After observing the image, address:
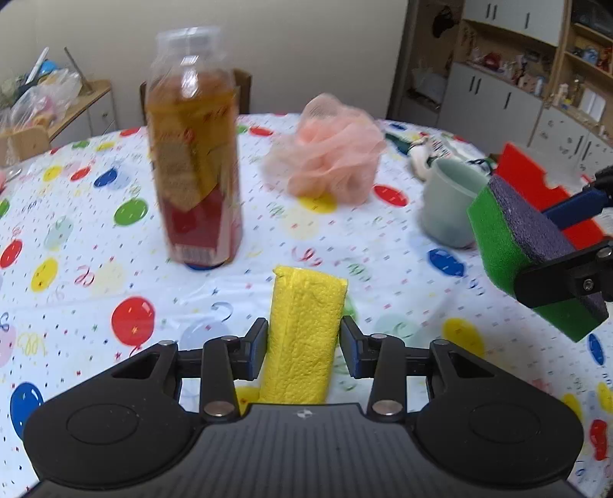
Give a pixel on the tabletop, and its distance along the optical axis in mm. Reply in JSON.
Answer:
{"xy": [96, 230], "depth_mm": 247}

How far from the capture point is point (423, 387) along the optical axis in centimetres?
16.9

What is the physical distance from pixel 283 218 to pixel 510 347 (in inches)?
9.86

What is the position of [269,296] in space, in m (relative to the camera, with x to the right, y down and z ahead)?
(-0.026, 0.031, 0.214)

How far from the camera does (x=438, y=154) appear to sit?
1.439 ft

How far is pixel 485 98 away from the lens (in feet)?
5.437

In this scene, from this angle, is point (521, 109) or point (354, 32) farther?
point (521, 109)

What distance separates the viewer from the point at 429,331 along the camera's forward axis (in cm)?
20.2

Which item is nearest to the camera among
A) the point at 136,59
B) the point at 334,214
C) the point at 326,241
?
the point at 326,241

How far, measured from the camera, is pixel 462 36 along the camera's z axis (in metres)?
1.649

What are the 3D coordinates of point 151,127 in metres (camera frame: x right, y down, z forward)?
(-0.096, -0.080, 0.150)

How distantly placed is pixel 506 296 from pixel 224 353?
10.81 inches

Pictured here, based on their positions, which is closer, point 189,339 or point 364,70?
point 189,339

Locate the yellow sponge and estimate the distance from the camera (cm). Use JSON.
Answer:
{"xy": [305, 330], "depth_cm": 13.4}

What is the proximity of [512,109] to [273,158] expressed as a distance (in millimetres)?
2154

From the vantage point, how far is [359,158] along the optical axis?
0.259 m

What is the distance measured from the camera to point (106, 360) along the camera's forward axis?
15.6cm

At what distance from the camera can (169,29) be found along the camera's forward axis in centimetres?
71.5

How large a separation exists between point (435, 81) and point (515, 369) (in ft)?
9.556
